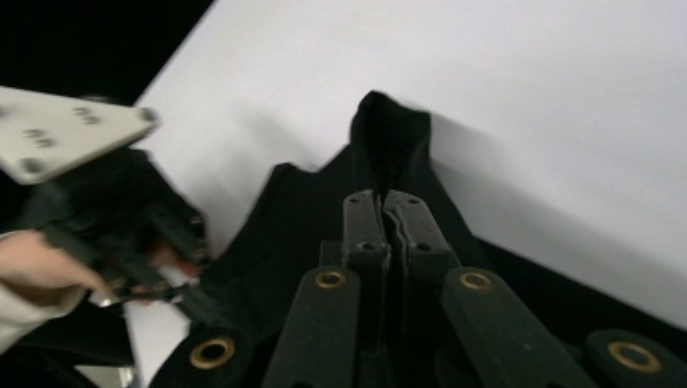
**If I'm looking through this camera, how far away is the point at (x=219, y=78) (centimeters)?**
39.7 cm.

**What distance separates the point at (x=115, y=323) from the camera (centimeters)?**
52.0 cm.

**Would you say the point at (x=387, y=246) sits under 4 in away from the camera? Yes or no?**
Yes.

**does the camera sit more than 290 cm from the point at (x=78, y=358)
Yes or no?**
No.

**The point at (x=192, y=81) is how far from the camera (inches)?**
17.3 in.

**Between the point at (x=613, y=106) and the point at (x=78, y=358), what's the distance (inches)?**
65.2 in.

